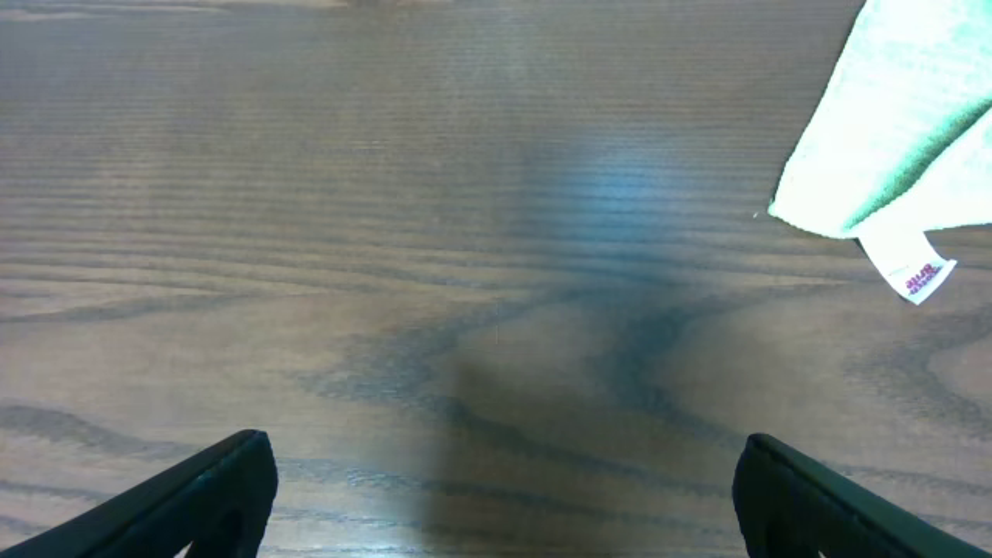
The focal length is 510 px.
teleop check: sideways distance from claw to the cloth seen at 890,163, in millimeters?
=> right: 181
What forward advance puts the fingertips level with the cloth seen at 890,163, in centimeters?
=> 15.9
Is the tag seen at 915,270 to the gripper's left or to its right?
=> right
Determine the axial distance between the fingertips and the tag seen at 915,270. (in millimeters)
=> 119
